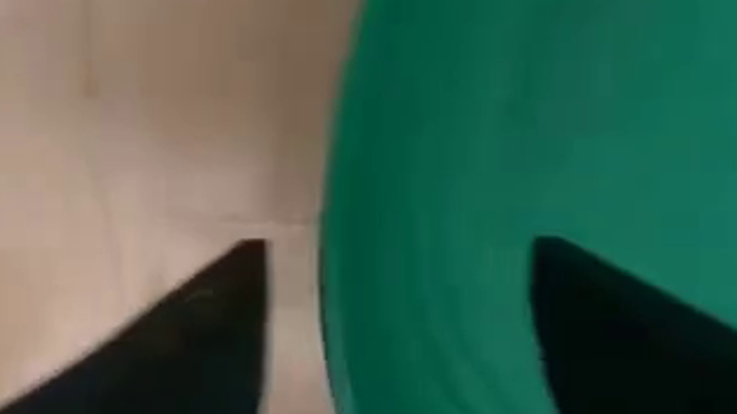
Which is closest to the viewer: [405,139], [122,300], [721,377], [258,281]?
[721,377]

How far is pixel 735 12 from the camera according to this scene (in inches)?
5.28

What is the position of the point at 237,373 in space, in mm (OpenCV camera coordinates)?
(-15, 19, 86)

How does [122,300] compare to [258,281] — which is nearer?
[258,281]

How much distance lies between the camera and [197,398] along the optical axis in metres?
0.070

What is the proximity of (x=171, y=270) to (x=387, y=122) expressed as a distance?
52mm

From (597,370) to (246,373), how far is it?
0.040 m

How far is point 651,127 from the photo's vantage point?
5.47 inches

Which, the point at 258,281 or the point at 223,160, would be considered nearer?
the point at 258,281

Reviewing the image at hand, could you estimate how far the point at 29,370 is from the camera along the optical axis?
13.9cm

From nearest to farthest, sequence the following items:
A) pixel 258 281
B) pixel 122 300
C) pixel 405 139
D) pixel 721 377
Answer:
pixel 721 377, pixel 258 281, pixel 405 139, pixel 122 300

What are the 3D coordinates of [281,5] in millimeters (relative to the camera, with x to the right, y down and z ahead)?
(-14, -32, 119)

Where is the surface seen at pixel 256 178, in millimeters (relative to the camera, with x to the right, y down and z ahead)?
(-20, -5, 133)

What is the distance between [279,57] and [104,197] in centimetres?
3.8

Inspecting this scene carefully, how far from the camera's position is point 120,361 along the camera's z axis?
69mm

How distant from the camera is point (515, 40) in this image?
0.123 metres

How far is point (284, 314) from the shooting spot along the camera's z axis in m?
0.148

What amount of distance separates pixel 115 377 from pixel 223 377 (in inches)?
0.63

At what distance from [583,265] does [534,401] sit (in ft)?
0.203

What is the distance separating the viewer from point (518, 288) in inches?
5.58

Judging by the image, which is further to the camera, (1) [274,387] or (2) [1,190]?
(1) [274,387]

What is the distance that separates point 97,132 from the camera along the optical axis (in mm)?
121
